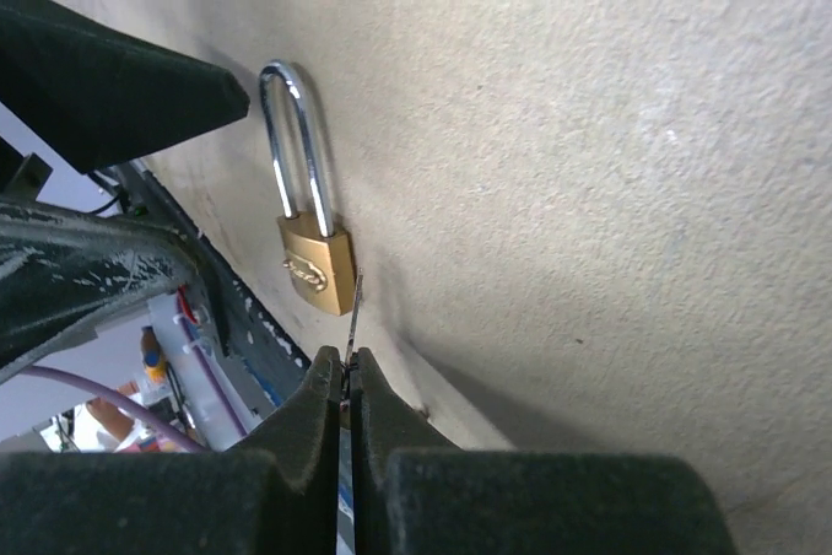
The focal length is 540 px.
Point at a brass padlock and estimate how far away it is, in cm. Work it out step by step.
Position in the image: (318, 254)
Endpoints: (285, 62), (326, 310)
Span in the image = sqrt((326 - 285)^2 + (310 - 62)^2) = 251 px
Physical span ≈ 7.4 cm
Distance from the camera = focal length * physical span / span in the image = 540 * 7.4 / 251 = 15.9 cm
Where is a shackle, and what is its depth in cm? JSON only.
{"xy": [279, 70], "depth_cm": 14.2}
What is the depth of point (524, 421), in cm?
12.2
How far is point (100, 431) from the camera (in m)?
1.553
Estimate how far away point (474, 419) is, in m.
0.141
